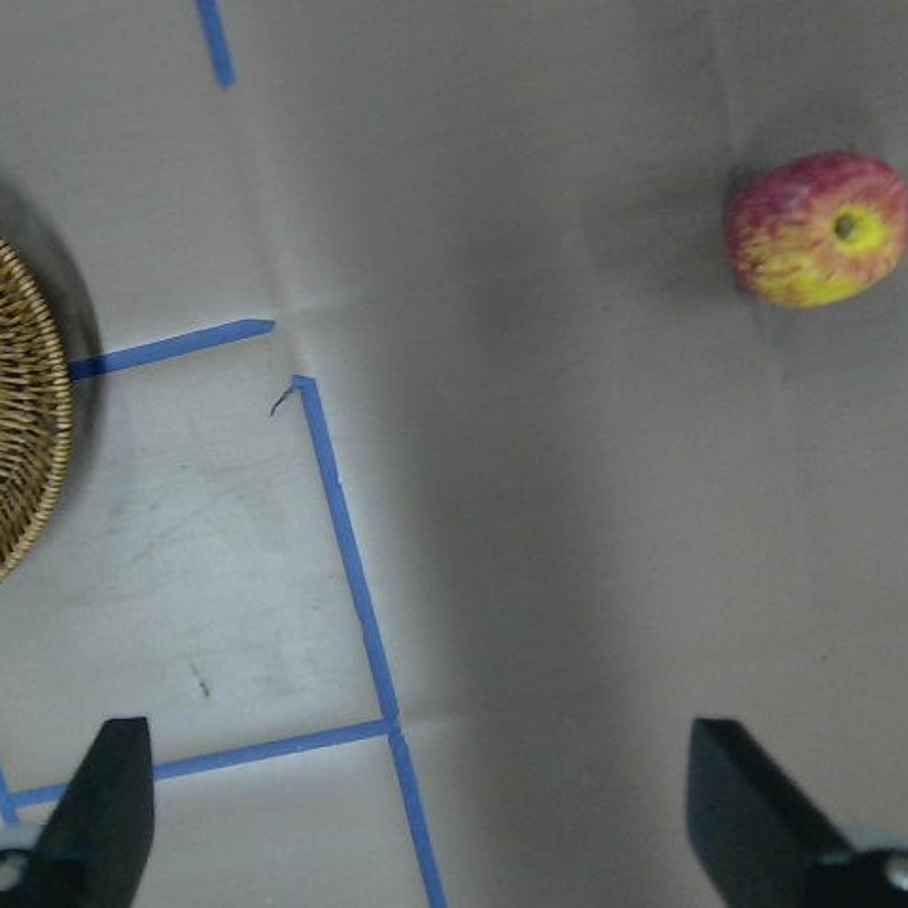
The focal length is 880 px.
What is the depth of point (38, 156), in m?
0.446
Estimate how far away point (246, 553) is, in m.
0.482
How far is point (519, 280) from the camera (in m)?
0.448
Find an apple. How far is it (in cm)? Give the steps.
Position in the image: (821, 227)
Edges: (801, 157), (839, 300)
Apparent size = sqrt((839 - 801)^2 + (300 - 157)^2) = 148 px
Physical size: about 6.5 cm
Distance = focal length * physical size / apparent size = 880 * 6.5 / 148 = 38.6 cm
